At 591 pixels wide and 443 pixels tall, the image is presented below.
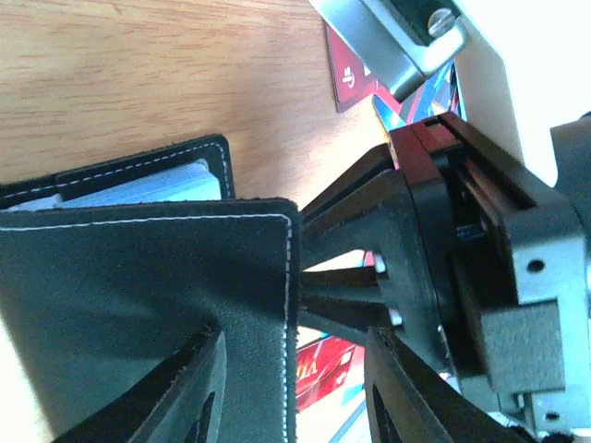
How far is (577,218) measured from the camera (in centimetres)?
6.6

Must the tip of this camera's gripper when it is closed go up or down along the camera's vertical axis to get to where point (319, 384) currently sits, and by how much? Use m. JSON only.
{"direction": "down", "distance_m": 0.083}

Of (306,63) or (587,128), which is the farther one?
(306,63)

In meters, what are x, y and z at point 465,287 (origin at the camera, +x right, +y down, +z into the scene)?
(0.042, 0.017, 0.086)

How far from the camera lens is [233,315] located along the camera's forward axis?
87 mm

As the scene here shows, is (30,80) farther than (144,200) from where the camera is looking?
No

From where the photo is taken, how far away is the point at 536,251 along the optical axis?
6.7 cm

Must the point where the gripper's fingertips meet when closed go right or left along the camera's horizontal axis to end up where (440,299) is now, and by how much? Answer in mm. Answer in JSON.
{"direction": "right", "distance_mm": 41}

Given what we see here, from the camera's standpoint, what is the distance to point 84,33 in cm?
9.2

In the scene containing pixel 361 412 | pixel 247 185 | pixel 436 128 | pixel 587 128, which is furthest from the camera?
pixel 361 412

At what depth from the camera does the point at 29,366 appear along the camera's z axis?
0.101 m

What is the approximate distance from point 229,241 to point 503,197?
0.062 m

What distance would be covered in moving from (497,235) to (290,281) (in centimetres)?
4.6

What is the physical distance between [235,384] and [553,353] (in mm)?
75

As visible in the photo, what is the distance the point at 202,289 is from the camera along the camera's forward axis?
0.085m

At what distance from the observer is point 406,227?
0.093 metres

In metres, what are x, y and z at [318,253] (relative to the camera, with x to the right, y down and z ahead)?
(0.008, 0.011, 0.113)

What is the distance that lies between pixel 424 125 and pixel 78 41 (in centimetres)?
11.4

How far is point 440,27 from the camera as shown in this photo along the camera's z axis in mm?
79

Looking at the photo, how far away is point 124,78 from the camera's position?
0.103 m

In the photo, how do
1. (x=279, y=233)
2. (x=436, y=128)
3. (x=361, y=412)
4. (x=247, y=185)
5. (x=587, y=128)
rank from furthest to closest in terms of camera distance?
(x=361, y=412) → (x=247, y=185) → (x=436, y=128) → (x=587, y=128) → (x=279, y=233)

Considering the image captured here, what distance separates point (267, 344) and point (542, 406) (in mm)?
67

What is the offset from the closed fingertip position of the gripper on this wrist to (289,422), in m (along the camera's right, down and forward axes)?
(-0.002, 0.023, 0.004)

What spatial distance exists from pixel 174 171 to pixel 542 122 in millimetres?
103

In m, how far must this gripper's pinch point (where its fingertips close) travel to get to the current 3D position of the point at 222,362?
0.019

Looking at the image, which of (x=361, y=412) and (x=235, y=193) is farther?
(x=361, y=412)

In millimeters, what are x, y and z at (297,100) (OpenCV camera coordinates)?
(2, -52, 159)
